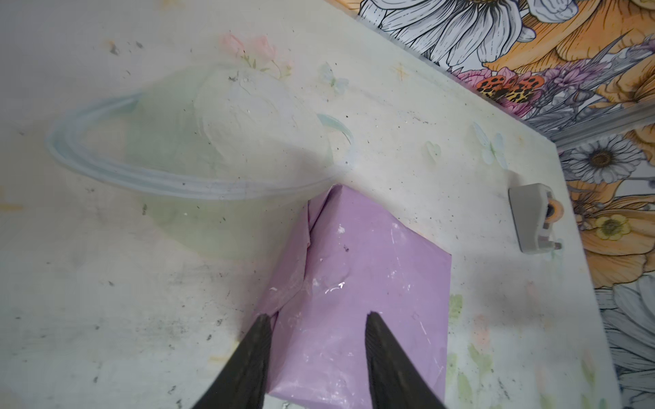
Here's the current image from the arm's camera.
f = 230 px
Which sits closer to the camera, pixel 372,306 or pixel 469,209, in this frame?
pixel 372,306
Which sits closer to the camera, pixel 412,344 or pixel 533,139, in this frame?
pixel 412,344
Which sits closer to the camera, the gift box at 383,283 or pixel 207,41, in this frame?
the gift box at 383,283
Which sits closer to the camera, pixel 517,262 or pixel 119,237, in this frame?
pixel 119,237
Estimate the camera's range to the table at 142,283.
0.173m
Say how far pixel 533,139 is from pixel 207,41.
0.739m
